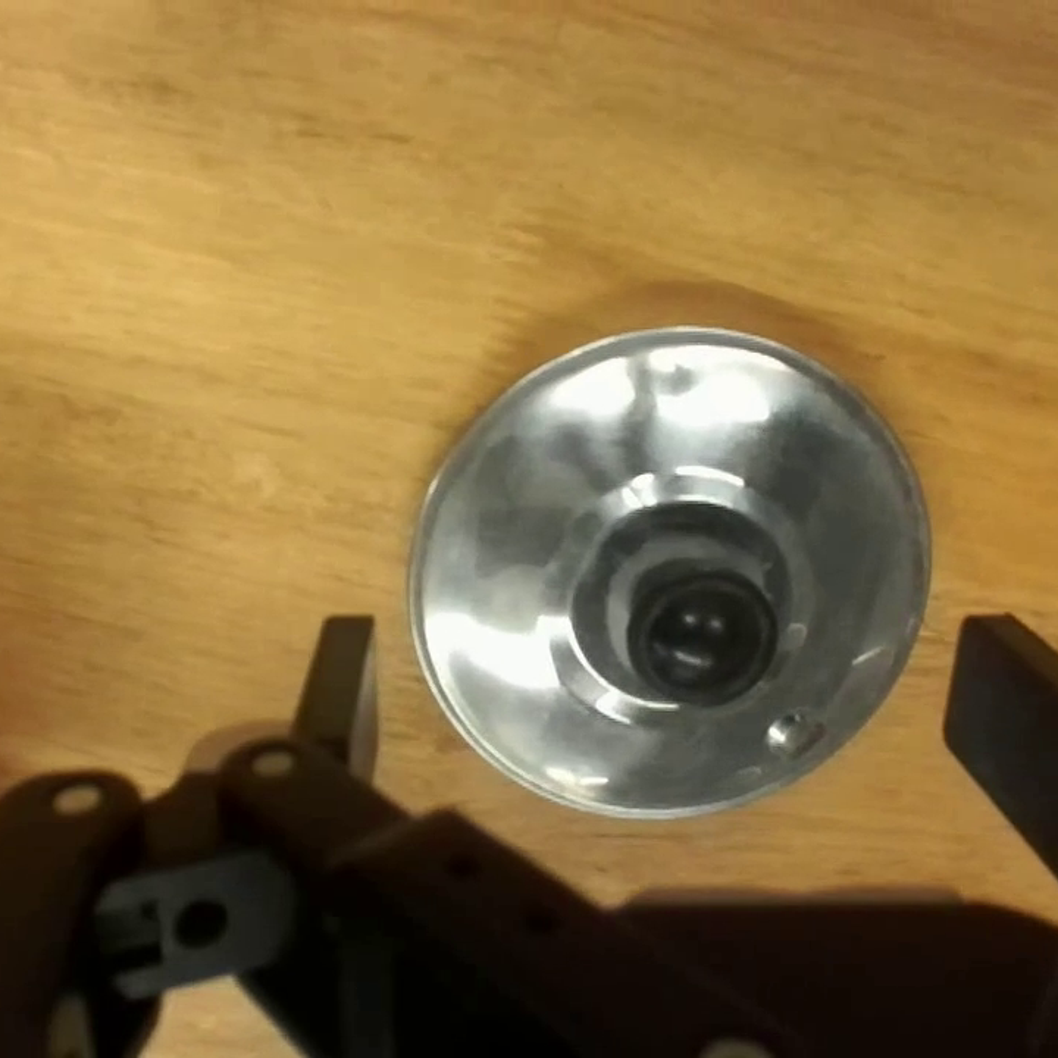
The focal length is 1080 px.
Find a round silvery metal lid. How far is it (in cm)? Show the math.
Pixel: (673, 553)
Edges: (486, 756), (852, 390)
Apparent size = √((852 - 486)² + (756 - 390)²) = 518 px
Real size ≈ 9.6 cm
Distance from the camera = focal length · real size / apparent size = 1080 · 9.6 / 518 = 20.0 cm
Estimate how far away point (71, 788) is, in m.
0.105
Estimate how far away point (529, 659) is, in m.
0.202
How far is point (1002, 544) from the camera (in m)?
0.209
